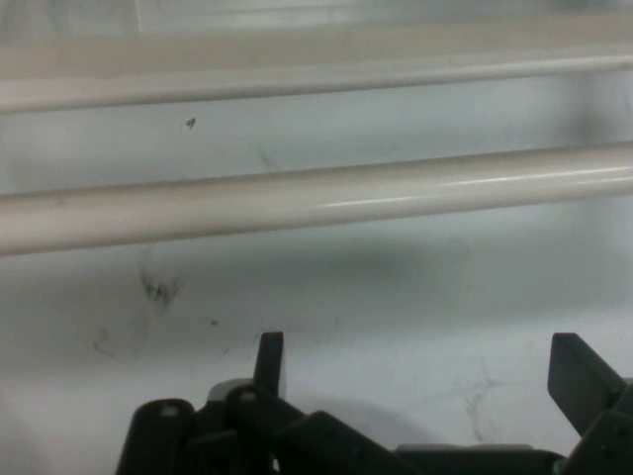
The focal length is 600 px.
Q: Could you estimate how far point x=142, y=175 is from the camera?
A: 328 mm.
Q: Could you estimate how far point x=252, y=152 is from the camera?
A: 335 mm.
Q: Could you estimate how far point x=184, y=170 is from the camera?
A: 330 mm.
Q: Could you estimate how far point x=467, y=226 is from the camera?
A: 341 mm.
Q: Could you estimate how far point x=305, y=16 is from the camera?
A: 338 mm.
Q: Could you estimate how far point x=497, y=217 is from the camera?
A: 344 mm.
